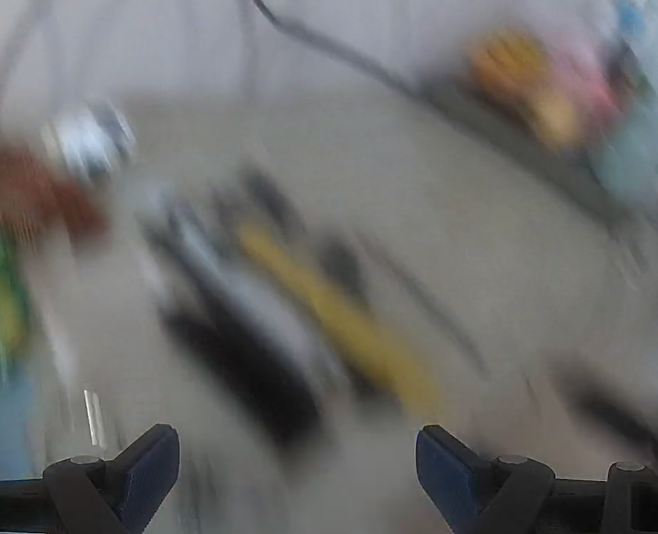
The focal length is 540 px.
> Give me the direct distance from the cluttered tray at (x=550, y=88) to the pale counter at (x=428, y=188).
I get 32.1 centimeters.
> If I'm looking through this camera, how far away is the cluttered tray at (x=550, y=88)?
It's 66.9 centimeters away.
> State how much farther from the camera the pale counter at (x=428, y=188) is than point (x=120, y=265).
It's 21.7 centimeters deeper.
> Let me know the depth of point (x=33, y=63).
I'd say 34.4 centimeters.
> depth from camera for point (x=232, y=358)
Point (x=232, y=358) sits about 25.6 centimeters away.
> Which is nearer to the camera, would you say: point (x=335, y=214) or point (x=383, y=173)?
Point (x=335, y=214) is nearer the lens.
> How far does the camera sit from point (x=36, y=356)?
Around 21.9 centimeters.
> Give the depth of point (x=158, y=54) relative to the camera.
Its depth is about 42.6 centimeters.
